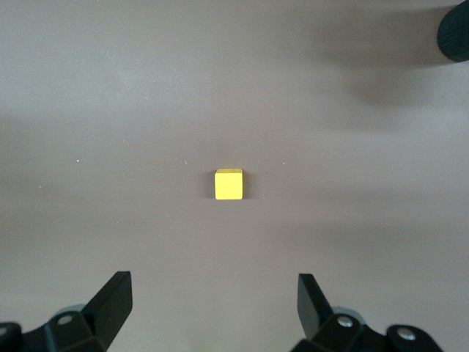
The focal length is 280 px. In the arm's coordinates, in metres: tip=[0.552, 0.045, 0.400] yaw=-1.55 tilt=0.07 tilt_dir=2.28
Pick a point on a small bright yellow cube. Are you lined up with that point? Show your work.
Small bright yellow cube: at (229, 179)
Where the gripper would land: (238, 178)
Gap right in the picture ≈ -0.017 m
Gap up in the picture ≈ -0.001 m
Picture right, in the arm's axes = (cos(yaw), sin(yaw)) = (cos(-1.55), sin(-1.55)) = (0.021, -1.000)
Picture up, in the arm's axes = (-sin(yaw), cos(yaw)) = (1.000, 0.021)
Move = gap right × picture right + gap up × picture up = -0.017 × (0.021, -1.000) + (-0.001) × (1.000, 0.021) = (-0.001, 0.017) m
New position = tip + move = (0.552, 0.045) + (-0.001, 0.017) = (0.551, 0.062) m
Distance to move = √((-0.001)² + 0.017²) = 0.017 m
Lined up (within 0.02 m)? 0.017 < 0.02, so yes
